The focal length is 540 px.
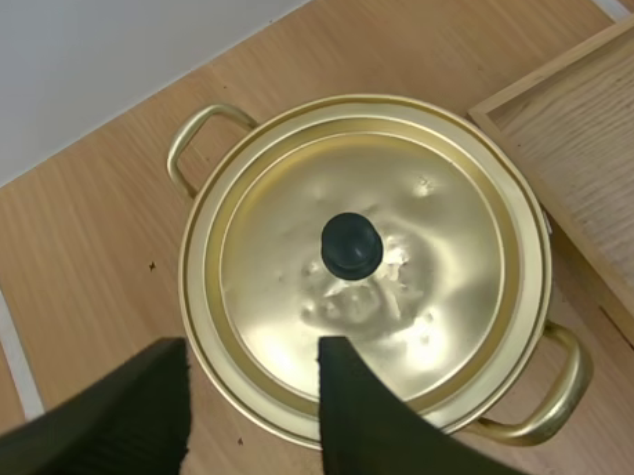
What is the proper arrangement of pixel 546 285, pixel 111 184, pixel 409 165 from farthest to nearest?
pixel 111 184, pixel 409 165, pixel 546 285

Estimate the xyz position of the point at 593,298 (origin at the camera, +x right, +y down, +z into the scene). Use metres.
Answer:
(0.151, 0.034, 0.298)

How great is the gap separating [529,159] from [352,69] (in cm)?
13.0

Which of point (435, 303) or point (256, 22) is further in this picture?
point (256, 22)

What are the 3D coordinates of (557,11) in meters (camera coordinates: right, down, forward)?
(0.159, -0.150, 0.351)

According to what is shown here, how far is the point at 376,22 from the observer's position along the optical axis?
372 millimetres

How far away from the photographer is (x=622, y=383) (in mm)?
284

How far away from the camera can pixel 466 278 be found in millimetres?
241

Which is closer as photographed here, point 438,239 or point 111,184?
point 438,239

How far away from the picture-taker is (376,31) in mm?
370

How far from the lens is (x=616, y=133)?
12.33 inches

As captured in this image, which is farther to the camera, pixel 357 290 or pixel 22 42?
pixel 22 42

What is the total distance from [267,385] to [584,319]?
177 millimetres

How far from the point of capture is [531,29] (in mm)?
351

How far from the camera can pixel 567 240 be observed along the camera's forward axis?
0.947 feet

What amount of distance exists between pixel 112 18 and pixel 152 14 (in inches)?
0.99

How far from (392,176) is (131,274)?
18.6 cm

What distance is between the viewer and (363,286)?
0.796 feet

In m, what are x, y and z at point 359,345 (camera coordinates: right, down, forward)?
(0.019, 0.047, 0.239)

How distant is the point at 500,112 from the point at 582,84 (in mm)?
54

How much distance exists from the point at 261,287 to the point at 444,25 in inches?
9.02

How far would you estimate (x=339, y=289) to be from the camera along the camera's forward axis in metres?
0.24

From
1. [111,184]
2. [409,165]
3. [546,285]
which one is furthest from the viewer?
[111,184]
